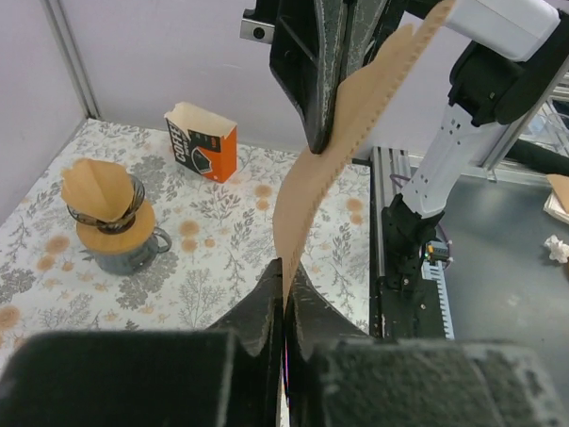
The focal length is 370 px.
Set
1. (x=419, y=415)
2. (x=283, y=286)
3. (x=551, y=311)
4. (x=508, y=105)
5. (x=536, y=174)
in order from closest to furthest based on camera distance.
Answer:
(x=419, y=415) → (x=283, y=286) → (x=508, y=105) → (x=551, y=311) → (x=536, y=174)

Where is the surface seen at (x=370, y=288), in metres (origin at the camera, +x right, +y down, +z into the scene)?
(0.162, 0.142, 0.690)

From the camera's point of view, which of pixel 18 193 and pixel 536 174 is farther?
pixel 536 174

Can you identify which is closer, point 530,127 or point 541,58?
point 541,58

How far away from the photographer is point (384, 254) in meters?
0.735

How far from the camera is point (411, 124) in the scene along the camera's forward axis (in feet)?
2.932

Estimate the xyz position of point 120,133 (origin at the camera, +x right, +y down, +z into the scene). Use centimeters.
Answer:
(-39.6, -19.3, 89.2)

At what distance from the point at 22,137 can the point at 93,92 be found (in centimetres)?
24.0

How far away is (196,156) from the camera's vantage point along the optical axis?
792 mm

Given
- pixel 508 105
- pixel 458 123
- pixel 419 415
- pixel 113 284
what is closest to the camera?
pixel 419 415

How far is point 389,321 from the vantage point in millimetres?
644

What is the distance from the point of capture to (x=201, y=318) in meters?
0.622

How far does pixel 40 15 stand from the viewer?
74.2cm

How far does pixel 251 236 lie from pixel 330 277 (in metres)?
0.176

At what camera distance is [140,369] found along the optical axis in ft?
0.103

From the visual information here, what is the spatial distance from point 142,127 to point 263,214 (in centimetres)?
39.8

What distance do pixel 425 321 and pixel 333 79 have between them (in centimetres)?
60.9

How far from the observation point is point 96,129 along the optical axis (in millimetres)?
894

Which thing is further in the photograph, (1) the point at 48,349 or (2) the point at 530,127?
(2) the point at 530,127

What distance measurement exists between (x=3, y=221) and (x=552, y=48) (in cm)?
90.6

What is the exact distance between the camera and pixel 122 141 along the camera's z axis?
0.874m

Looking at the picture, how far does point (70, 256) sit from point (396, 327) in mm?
598

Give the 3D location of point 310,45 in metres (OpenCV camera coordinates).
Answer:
(0.011, -0.073, 0.161)
